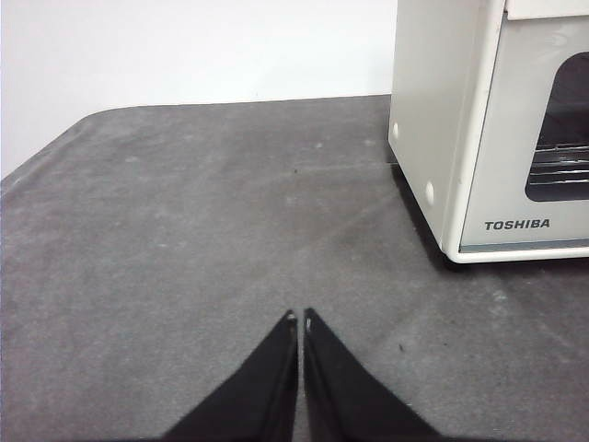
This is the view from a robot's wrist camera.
Looking at point (490, 21) and the bare table at pixel (185, 229), what sits nearer the lens is point (490, 21).
In this image, the depth of point (535, 295) is roughly 0.29 m.
The distance of the bare table at pixel (185, 229) from point (490, 21) is about 0.28 m.
Seen from the camera, point (181, 215) lies at a depth of 0.40 m.
Relative to the camera, point (26, 241) sits at a depth of 0.37 m.
The range from the camera to point (429, 238) is 0.35 m.
Measured from the camera, point (417, 238) is 0.35 m away.
